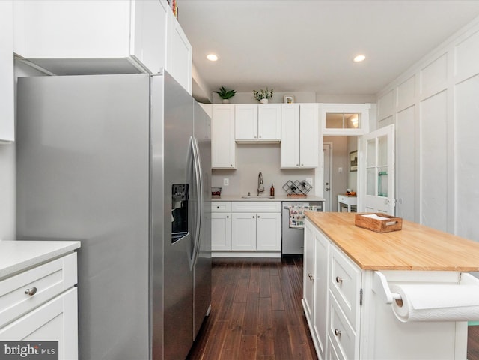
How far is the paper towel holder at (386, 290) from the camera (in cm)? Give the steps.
Edges: (374, 272), (401, 306)
Actual size ≈ 14.6 cm
Size in the image = √((401 - 374)² + (306 - 272)²) = 43 px
Focal length ≈ 230 px
Distance from the camera = focal length · actual size / size in the image = 230 · 14.6 / 43 = 78.1 cm
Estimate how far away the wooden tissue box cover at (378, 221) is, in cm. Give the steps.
Edges: (354, 222), (402, 222)
Actual size ≈ 29.3 cm
Size in the image = 402 - 354 = 48 px
Distance from the camera = focal length · actual size / size in the image = 230 · 29.3 / 48 = 140.4 cm
